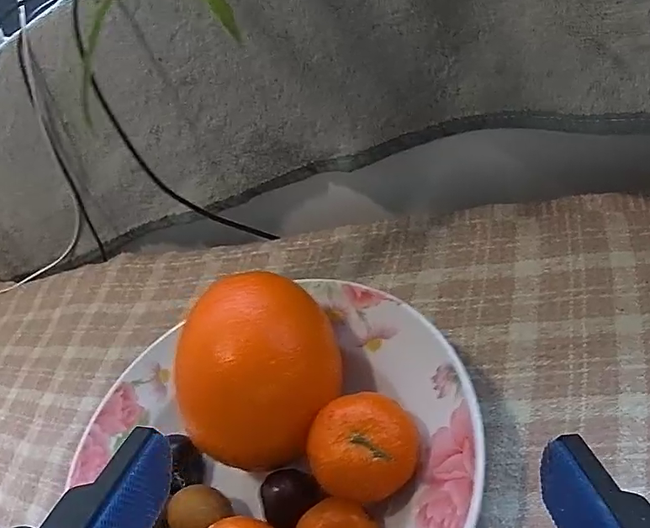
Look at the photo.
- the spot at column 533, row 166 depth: 0.27 metres
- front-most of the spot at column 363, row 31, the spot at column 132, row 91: the spot at column 363, row 31
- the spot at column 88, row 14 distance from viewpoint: 0.26 metres
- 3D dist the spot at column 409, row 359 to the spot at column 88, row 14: 0.27 metres
